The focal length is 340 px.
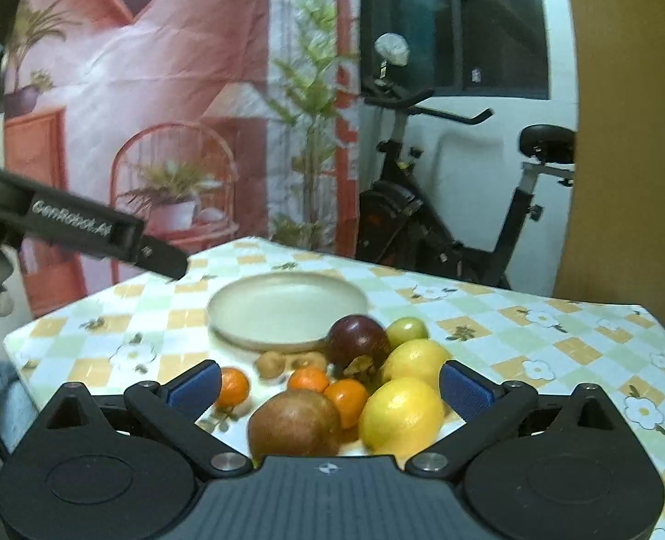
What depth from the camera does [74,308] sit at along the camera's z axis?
406mm

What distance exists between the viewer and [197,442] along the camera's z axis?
0.06 m

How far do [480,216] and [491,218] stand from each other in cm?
5.2

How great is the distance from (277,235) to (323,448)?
103.4cm

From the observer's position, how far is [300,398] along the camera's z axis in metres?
0.20

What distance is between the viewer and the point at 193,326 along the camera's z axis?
38.9 centimetres

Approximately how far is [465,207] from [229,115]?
3.252 ft

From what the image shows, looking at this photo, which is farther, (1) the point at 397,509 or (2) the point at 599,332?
(2) the point at 599,332

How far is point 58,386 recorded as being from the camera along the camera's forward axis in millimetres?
248

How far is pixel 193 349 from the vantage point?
1.125 feet

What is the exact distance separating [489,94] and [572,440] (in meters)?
1.48

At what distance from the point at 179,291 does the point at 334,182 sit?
87.6 centimetres

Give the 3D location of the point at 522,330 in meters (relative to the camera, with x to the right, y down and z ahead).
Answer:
(0.243, 0.076, 0.386)

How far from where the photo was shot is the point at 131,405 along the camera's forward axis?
2.84 inches

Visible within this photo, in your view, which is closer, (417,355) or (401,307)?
(417,355)

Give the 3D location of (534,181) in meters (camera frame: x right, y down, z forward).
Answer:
(0.590, -0.263, 0.854)

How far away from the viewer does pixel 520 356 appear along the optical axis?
1.086ft

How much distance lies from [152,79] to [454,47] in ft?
4.35

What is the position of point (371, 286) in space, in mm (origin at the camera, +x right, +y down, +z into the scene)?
(59, 25, 521)

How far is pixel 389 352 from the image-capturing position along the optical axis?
29.7 centimetres

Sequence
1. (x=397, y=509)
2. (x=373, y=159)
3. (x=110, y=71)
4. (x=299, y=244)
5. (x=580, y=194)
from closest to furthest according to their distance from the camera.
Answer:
(x=397, y=509), (x=580, y=194), (x=110, y=71), (x=299, y=244), (x=373, y=159)

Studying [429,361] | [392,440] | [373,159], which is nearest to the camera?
[392,440]

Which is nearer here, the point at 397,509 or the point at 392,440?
the point at 397,509
